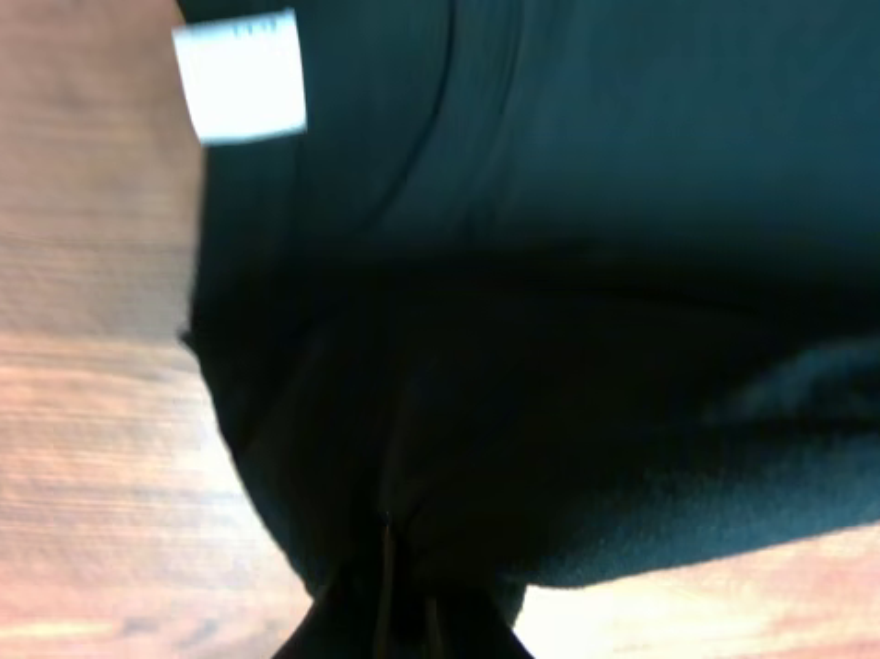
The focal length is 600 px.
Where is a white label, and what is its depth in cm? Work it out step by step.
Position in the image: (236, 52)
Opposite edges: (185, 89), (301, 70)
Size in the image = √((301 − 185)² + (89 − 70)²) = 118 px
Real size ≈ 3.6 cm
Distance from the camera = focal length × real size / size in the image = 600 × 3.6 / 118 = 18.3 cm
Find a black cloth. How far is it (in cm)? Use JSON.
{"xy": [597, 264], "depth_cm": 22.2}
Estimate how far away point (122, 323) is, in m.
0.218
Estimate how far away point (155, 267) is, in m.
0.209
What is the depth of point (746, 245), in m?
0.225
